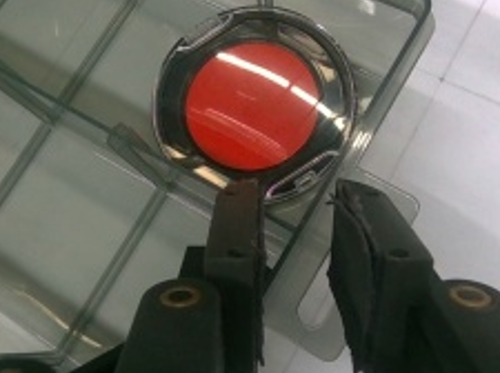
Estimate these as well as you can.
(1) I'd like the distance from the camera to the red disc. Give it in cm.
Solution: 14.3
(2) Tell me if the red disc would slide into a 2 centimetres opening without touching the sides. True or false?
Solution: False.
